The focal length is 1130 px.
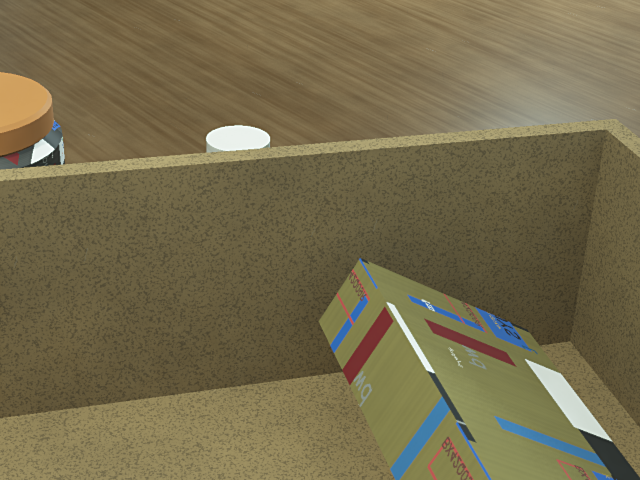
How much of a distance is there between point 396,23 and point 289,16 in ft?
0.317

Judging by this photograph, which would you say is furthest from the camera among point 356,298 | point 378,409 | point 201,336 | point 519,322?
point 519,322

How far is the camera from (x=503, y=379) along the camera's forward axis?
45.1 centimetres

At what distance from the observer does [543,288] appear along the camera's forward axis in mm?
553

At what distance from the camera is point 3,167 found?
0.521m

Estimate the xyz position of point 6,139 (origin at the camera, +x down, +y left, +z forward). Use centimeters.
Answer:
(-4.6, 14.3, 51.8)

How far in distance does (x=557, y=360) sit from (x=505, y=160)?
112mm

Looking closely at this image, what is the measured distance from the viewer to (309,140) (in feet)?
2.579

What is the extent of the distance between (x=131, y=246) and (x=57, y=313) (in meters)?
0.044

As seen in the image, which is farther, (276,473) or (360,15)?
(360,15)

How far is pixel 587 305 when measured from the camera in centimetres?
55.2

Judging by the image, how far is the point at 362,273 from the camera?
478 mm

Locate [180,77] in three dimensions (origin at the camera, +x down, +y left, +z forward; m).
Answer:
(-0.126, 0.109, 0.881)

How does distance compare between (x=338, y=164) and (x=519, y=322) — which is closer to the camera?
(x=338, y=164)

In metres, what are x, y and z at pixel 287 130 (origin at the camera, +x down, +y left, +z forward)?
(-0.077, 0.023, 0.800)

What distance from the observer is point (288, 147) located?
489 millimetres

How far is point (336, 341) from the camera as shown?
47.6 cm

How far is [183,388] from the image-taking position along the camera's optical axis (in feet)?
1.722

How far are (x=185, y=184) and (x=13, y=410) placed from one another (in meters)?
0.132

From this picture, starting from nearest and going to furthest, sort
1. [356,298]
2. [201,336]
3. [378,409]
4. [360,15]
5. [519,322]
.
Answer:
1. [378,409]
2. [356,298]
3. [201,336]
4. [519,322]
5. [360,15]

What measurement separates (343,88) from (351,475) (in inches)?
17.64

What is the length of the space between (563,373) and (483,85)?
0.386m
